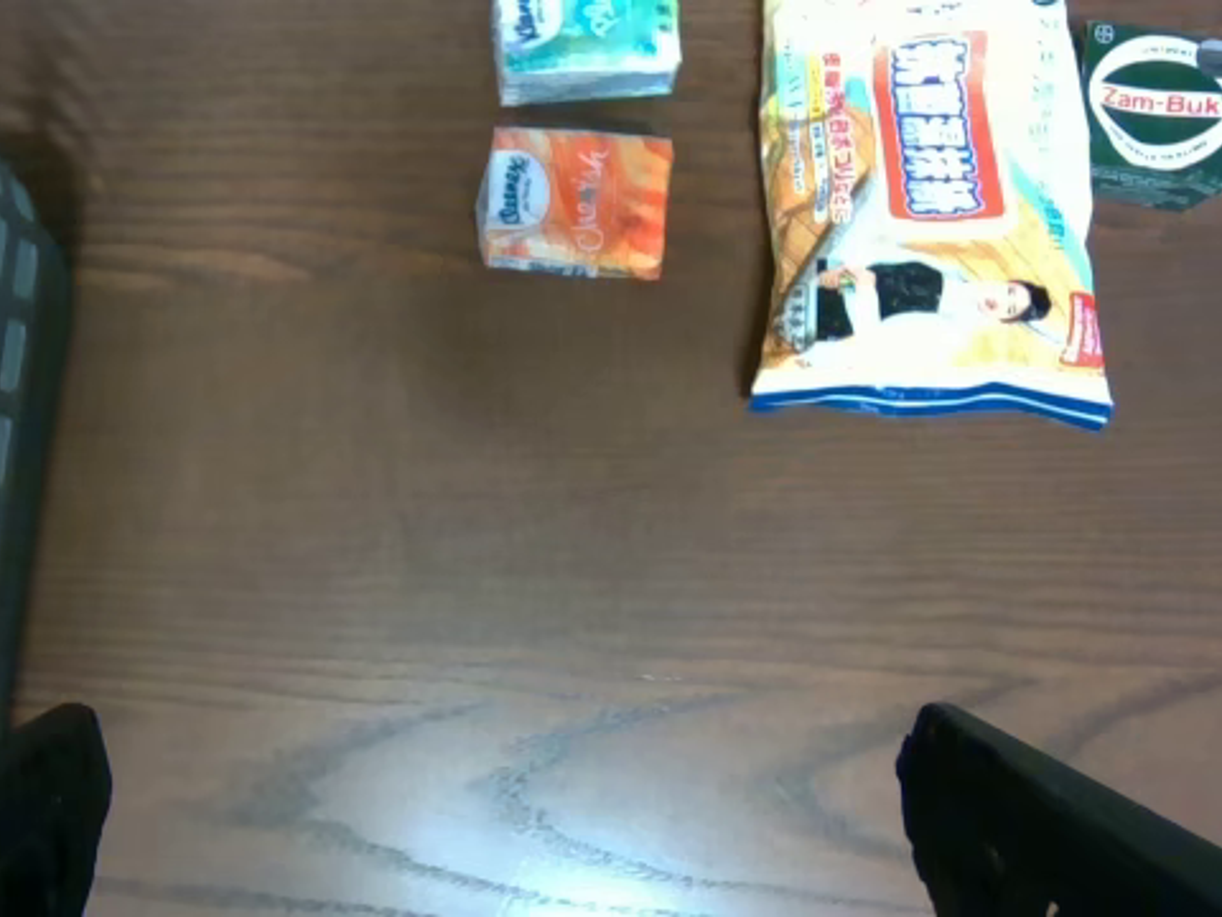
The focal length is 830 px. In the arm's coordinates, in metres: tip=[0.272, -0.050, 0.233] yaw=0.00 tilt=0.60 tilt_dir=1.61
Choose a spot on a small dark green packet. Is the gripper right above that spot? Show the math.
Small dark green packet: at (1159, 75)
Spot straight below the gripper: (509, 628)
Error right in the image ≈ 0.255 m
Error up in the image ≈ 0.219 m
Image right, in the arm's axes = (cos(yaw), sin(yaw)) = (cos(0.00), sin(0.00)) = (1.000, 0.000)
Image up, in the arm's axes = (-sin(yaw), cos(yaw)) = (0.000, 1.000)
Move = error right × image right + error up × image up = 0.255 × (1.000, 0.000) + 0.219 × (0.000, 1.000) = (0.255, 0.219) m
Goal = tip + move = (0.272, -0.050) + (0.255, 0.219) = (0.527, 0.169) m
Length of the move = √(0.255² + 0.219²) = 0.336 m
Lined up (within 0.02 m)? 0.336 ≥ 0.02, so no
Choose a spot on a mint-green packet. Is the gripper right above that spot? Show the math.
Mint-green packet: at (581, 49)
Spot straight below the gripper: (509, 628)
Error right in the image ≈ 0.028 m
Error up in the image ≈ 0.229 m
Image right, in the arm's axes = (cos(yaw), sin(yaw)) = (cos(0.00), sin(0.00)) = (1.000, 0.000)
Image up, in the arm's axes = (-sin(yaw), cos(yaw)) = (0.000, 1.000)
Move = error right × image right + error up × image up = 0.028 × (1.000, 0.000) + 0.229 × (0.000, 1.000) = (0.028, 0.229) m
Goal = tip + move = (0.272, -0.050) + (0.028, 0.229) = (0.300, 0.179) m
Length of the move = √(0.028² + 0.229²) = 0.231 m
Lined up (within 0.02 m)? 0.231 ≥ 0.02, so no
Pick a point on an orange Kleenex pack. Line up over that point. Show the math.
Orange Kleenex pack: at (576, 182)
Spot straight below the gripper: (509, 628)
Error right in the image ≈ 0.026 m
Error up in the image ≈ 0.175 m
Image right, in the arm's axes = (cos(yaw), sin(yaw)) = (cos(0.00), sin(0.00)) = (1.000, 0.000)
Image up, in the arm's axes = (-sin(yaw), cos(yaw)) = (0.000, 1.000)
Move = error right × image right + error up × image up = 0.026 × (1.000, 0.000) + 0.175 × (0.000, 1.000) = (0.026, 0.175) m
Goal = tip + move = (0.272, -0.050) + (0.026, 0.175) = (0.298, 0.125) m
Length of the move = √(0.026² + 0.175²) = 0.177 m
Lined up already (within 0.02 m)? 0.177 ≥ 0.02, so no
